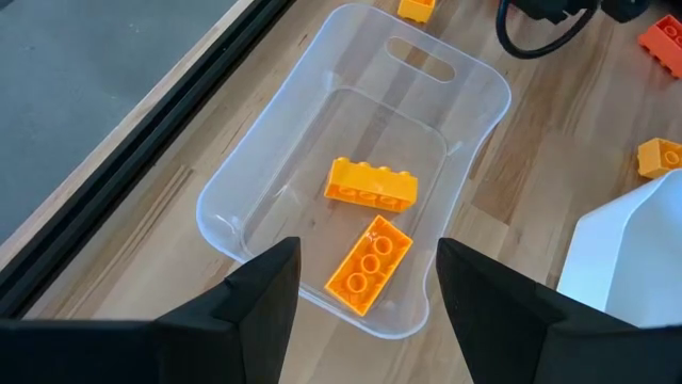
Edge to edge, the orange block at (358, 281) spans 33mm.
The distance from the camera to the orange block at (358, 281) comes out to 240mm.
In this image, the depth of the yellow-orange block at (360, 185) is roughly 252mm.
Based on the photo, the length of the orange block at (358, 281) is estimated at 64mm.
